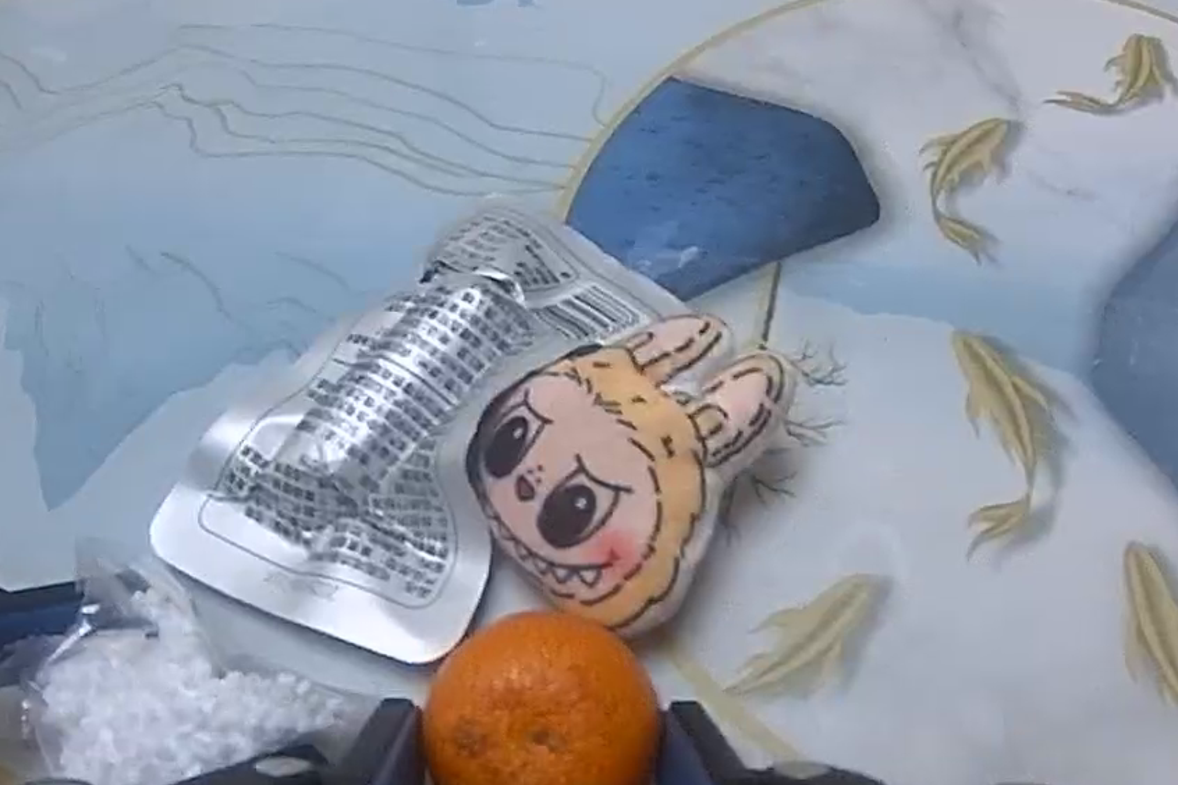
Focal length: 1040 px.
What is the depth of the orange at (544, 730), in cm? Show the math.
Physical span ≈ 3.2 cm
Endpoints: (436, 784), (647, 679)
Span in pixels = √((647 − 436)² + (784 − 679)²) = 236 px
Depth = focal length × physical span ÷ span in pixels = 1040 × 3.2 ÷ 236 = 14.1 cm
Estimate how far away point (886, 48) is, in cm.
25.5
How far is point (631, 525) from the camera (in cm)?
16.8
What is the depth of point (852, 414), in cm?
20.1
